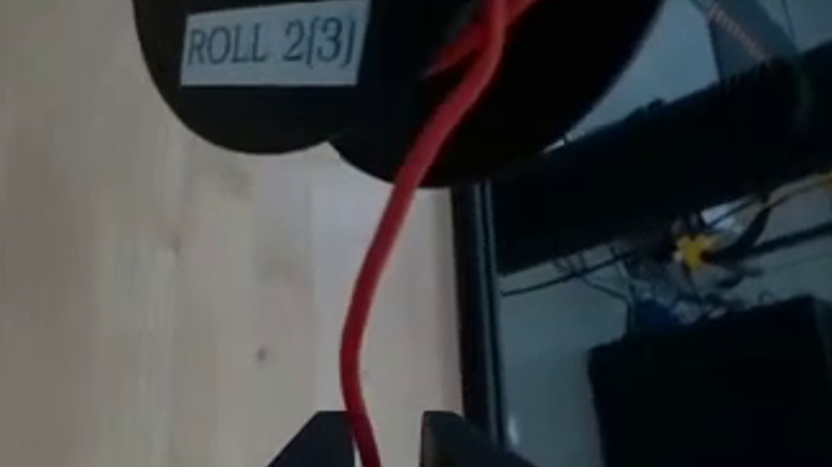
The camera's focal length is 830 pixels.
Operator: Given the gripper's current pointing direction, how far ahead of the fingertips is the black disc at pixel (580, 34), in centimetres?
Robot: Counting only the direction the gripper points, the black disc at pixel (580, 34) is ahead of the jaw tips by 1.0 centimetres.
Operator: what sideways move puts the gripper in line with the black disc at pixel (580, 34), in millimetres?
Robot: Lining my fingers up with the black disc at pixel (580, 34) takes a sideways move of 23 millimetres to the right.
